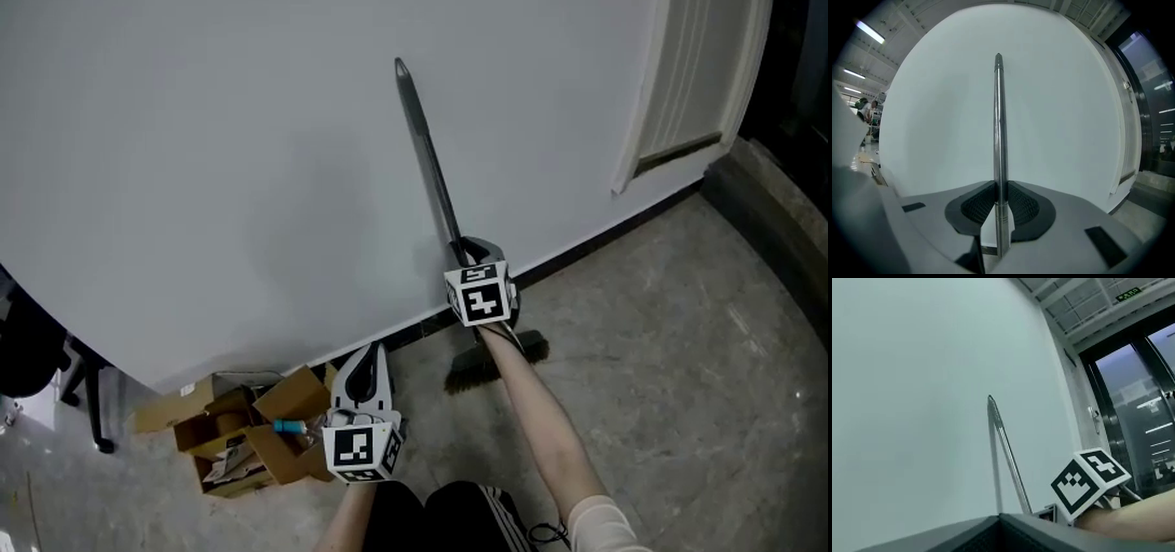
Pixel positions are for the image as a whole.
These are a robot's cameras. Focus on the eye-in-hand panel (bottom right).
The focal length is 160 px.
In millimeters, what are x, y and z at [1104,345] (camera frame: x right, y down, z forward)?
(1579, -1124, 2277)

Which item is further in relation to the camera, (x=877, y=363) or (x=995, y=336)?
(x=995, y=336)

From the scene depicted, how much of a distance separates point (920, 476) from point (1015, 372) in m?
0.54

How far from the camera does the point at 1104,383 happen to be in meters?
2.15

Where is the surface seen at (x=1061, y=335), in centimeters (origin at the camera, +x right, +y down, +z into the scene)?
(78.9, -110.2, 209.8)

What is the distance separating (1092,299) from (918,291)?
93.65 inches

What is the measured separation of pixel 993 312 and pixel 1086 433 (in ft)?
3.70

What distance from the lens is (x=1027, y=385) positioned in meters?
0.70

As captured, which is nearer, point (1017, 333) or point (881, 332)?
point (881, 332)

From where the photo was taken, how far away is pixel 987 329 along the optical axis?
648mm

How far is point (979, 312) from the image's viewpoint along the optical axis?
2.187 ft

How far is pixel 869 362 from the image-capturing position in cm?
27.0

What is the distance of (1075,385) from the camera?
61.12 inches

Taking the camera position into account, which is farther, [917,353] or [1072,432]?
[1072,432]

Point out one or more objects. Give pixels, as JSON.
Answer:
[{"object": "handle", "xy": [1008, 447]}]

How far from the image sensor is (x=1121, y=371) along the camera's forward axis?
2.02m

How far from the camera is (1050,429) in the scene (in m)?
0.70

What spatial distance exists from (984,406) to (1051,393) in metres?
0.52
